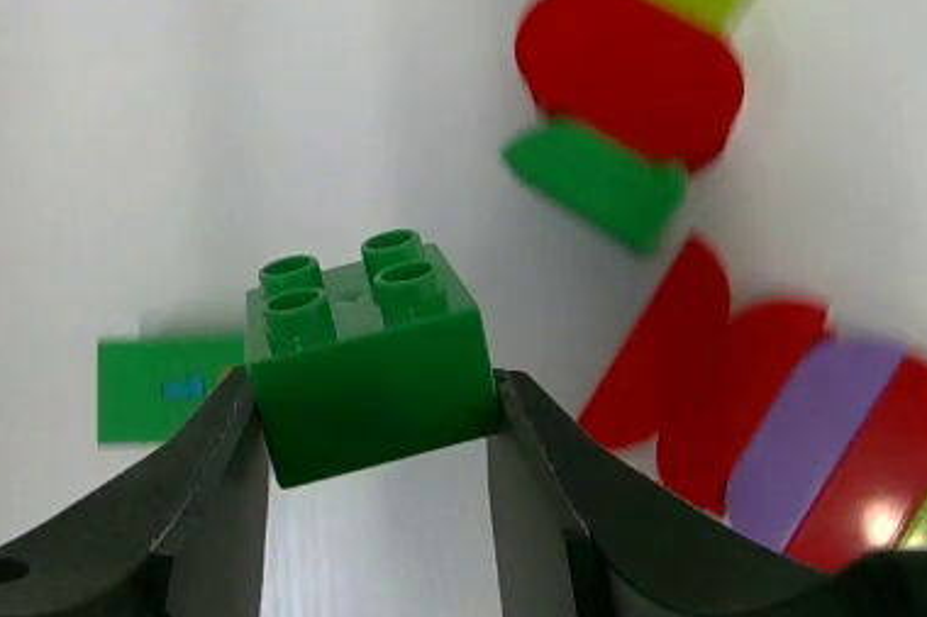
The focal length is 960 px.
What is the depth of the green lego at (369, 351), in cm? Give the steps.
Real size ≈ 3.1 cm
Opposite edges: (251, 381), (480, 324)
Apparent size = √((480 − 251)² + (381 − 324)²) = 236 px
Distance from the camera = focal length × real size / apparent size = 960 × 3.1 / 236 = 12.6 cm
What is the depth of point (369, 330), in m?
0.12
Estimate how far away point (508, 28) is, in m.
0.29
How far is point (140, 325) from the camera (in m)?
0.32
